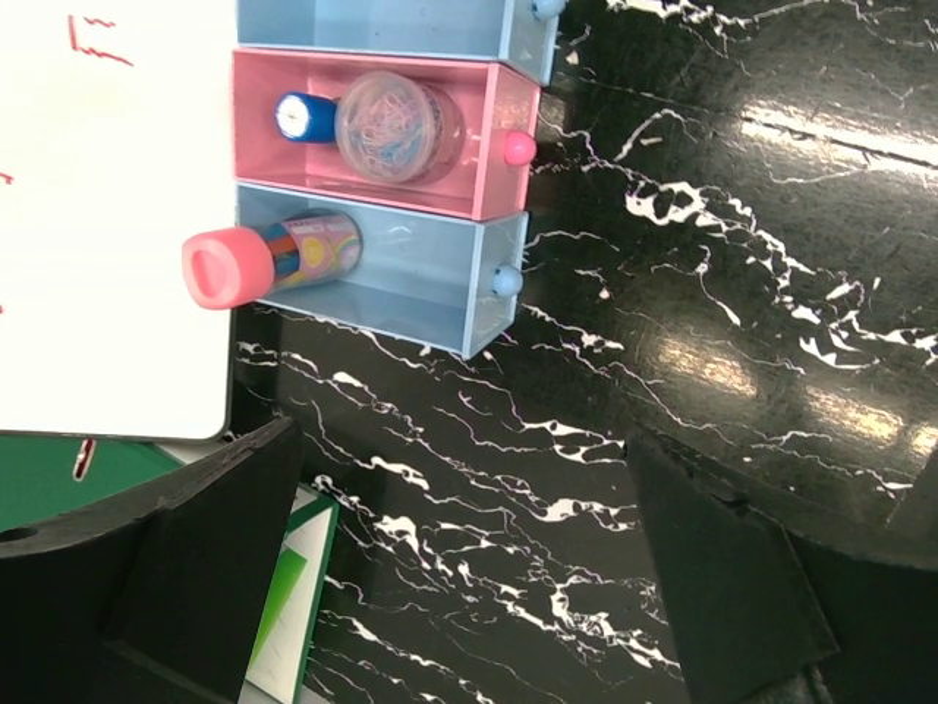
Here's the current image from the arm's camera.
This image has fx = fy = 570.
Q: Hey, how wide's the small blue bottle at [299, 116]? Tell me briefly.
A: Looks like 34 millimeters.
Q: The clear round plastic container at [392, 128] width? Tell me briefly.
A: 76 millimeters, roughly.
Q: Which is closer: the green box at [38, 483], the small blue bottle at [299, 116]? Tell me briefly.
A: The small blue bottle is nearer.
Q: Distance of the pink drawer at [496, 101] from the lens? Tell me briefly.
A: The camera is 275 millimeters from the pink drawer at [496, 101].
